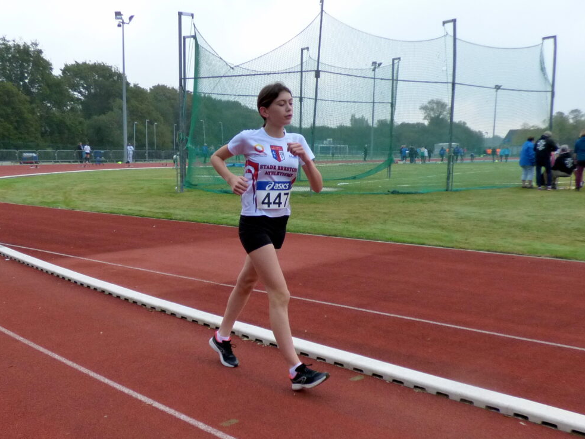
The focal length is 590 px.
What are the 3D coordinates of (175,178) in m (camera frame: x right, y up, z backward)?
(-6.00, 2.10, -29.99)

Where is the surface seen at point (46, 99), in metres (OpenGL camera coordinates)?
(-32.69, 15.99, -77.99)

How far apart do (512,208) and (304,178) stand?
8.53 metres

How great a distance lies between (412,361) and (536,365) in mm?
932

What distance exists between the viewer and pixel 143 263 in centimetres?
850

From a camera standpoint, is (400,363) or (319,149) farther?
(319,149)

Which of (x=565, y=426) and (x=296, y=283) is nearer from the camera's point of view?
(x=565, y=426)

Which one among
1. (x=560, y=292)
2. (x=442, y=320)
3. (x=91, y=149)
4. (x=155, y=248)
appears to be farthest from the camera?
(x=91, y=149)

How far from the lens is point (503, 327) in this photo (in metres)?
5.40

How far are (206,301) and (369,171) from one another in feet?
46.1

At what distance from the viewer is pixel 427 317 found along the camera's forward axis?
18.7 feet

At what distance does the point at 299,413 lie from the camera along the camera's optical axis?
363 cm

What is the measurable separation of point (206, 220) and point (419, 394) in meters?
9.69

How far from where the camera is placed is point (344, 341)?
5007 mm

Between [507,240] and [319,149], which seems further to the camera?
[319,149]

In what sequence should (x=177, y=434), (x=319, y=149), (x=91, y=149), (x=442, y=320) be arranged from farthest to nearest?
(x=91, y=149) → (x=319, y=149) → (x=442, y=320) → (x=177, y=434)

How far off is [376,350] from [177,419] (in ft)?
6.02

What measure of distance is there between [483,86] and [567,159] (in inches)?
143

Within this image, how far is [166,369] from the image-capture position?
439 centimetres

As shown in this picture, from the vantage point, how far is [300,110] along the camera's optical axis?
1912cm

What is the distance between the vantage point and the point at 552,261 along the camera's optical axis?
333 inches

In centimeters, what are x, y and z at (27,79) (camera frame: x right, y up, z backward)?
(-3482, 1839, -7712)

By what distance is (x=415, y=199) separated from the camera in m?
17.2
